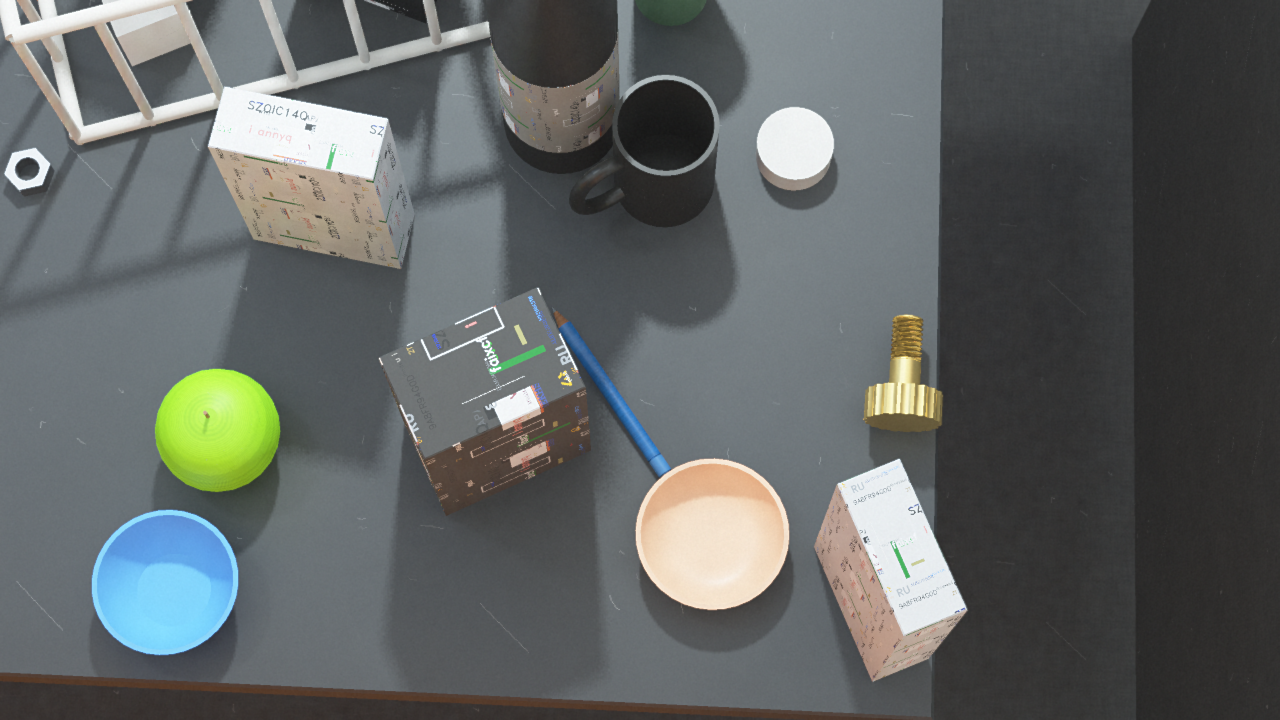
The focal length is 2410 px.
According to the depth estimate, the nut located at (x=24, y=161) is 156 cm from the camera.
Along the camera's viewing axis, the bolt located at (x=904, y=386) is 148 cm out.
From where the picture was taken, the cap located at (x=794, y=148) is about 155 cm away.
